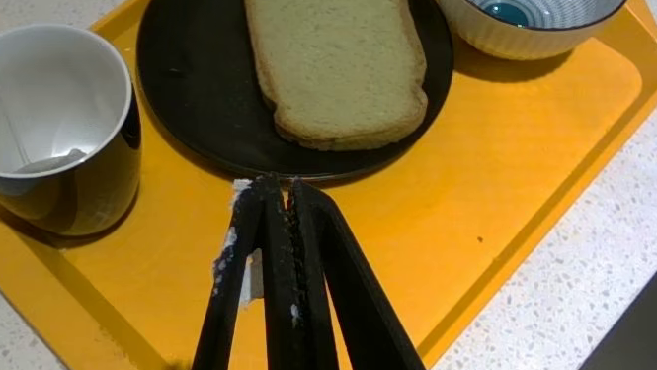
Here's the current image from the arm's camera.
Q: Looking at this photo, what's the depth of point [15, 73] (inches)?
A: 12.3 inches.
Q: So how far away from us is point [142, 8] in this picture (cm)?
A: 42.3 centimetres.
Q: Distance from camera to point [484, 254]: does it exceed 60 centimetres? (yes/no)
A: No.
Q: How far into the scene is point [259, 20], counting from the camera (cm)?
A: 42.2 centimetres.
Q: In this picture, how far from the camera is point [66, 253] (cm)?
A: 34.7 centimetres.
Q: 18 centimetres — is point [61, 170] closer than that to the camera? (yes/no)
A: No.
